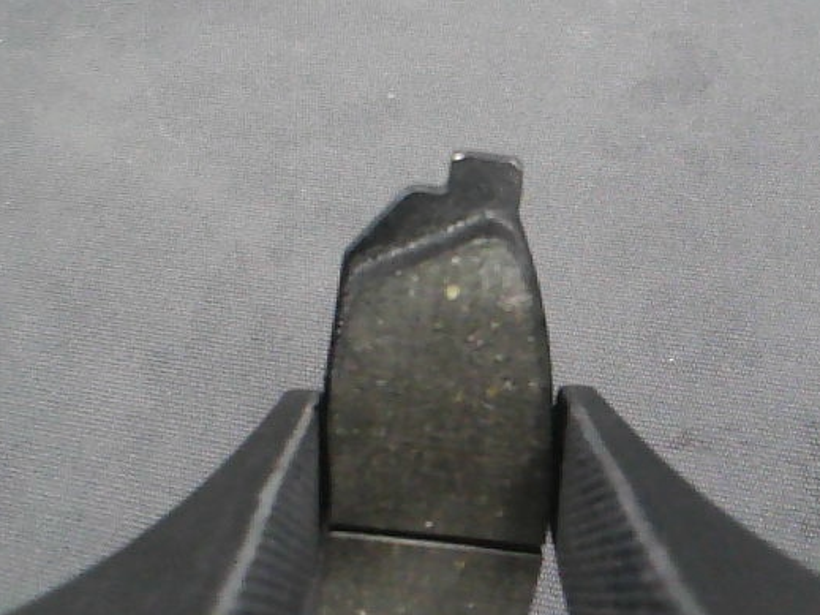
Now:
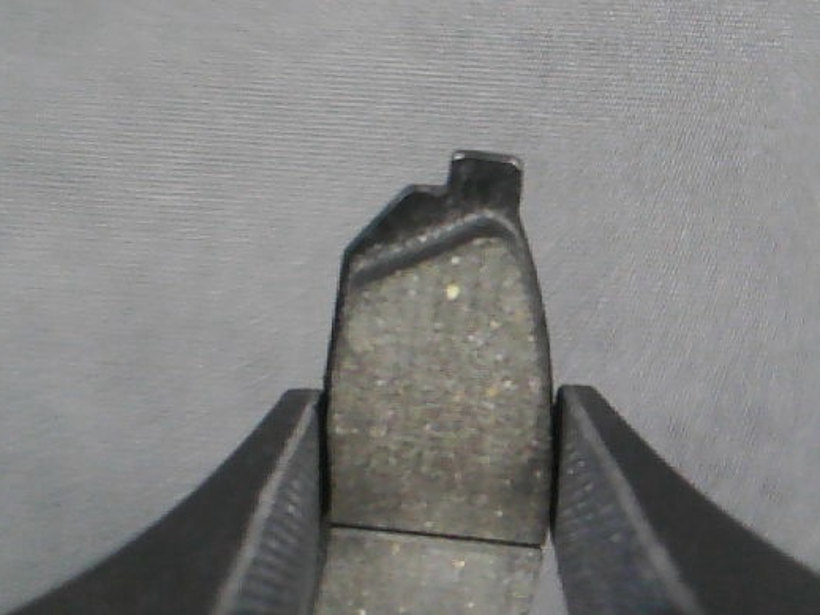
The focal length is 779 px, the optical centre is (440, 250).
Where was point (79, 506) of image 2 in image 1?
hidden
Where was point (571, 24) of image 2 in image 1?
[721, 142]
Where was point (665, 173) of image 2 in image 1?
[799, 241]
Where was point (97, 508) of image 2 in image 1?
hidden
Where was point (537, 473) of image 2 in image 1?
moved
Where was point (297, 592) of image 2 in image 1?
on the gripper
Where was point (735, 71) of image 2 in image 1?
out of view
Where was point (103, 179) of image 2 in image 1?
hidden
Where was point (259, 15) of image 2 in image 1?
[495, 131]
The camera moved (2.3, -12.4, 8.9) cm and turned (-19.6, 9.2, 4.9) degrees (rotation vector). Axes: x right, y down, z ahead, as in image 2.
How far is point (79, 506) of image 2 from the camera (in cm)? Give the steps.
In image 1: hidden, so can't triangulate
Depth by eye ≈ 28.1 cm
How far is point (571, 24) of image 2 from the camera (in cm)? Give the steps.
In image 1: (721, 142)
Lens distortion: small
Without the rotation = (721, 142) rotated by (19.6, -9.2, -4.9) degrees = (587, -165)
Parallax in y = -165 - 24 = -189 px
Pixels from centre = -165 - 250 = -415 px
Depth = (focal length × move down - pixels from centre × move ahead) / parallax = (779 × (-12.4) - (-415) × 8.9) / (-189) = (-9659.6 - (-3693.5)) / (-189) = -5966.1 / (-189) = 31.6 cm
